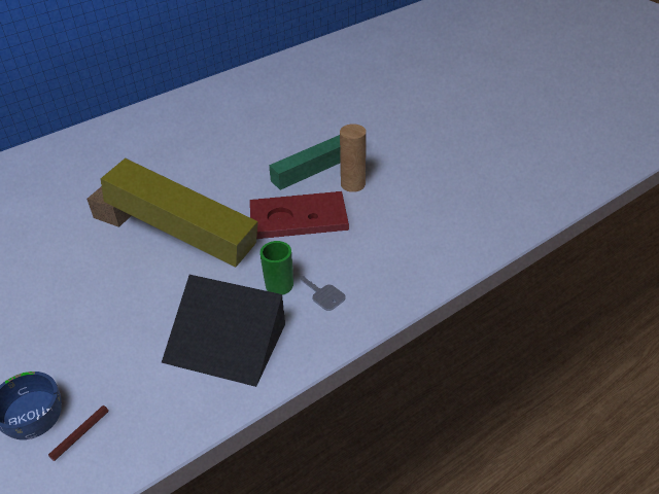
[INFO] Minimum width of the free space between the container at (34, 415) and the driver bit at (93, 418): 2.0 cm
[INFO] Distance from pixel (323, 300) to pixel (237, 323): 9.6 cm
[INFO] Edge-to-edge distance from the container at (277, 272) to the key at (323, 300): 0.8 cm
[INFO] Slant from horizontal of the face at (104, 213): 90 degrees
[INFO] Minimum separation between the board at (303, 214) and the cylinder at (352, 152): 1.3 cm
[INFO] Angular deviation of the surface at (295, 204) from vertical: 90 degrees
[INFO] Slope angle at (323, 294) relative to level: 1 degree
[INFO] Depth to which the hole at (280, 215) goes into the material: 0.7 cm
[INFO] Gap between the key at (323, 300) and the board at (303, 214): 6.6 cm
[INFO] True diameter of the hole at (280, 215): 2.9 cm
